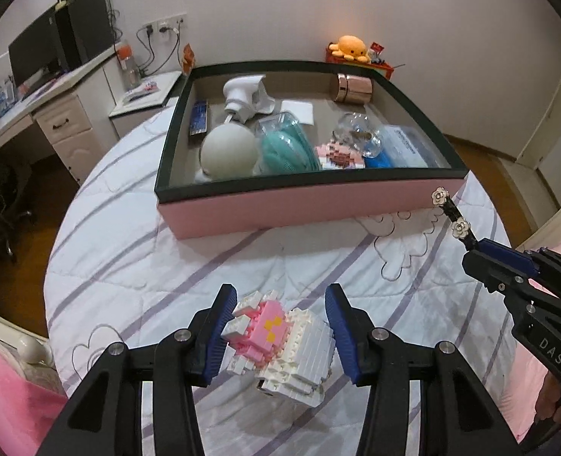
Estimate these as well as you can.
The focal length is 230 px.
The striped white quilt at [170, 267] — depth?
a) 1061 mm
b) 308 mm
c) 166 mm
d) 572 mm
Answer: c)
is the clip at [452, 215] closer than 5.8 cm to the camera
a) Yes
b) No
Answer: b)
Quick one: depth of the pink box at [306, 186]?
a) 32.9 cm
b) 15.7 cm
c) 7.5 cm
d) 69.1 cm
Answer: b)
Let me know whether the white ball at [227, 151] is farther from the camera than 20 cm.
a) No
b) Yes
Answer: a)
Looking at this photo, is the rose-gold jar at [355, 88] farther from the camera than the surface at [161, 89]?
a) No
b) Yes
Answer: a)
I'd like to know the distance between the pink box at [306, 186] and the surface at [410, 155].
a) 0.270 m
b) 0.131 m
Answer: b)
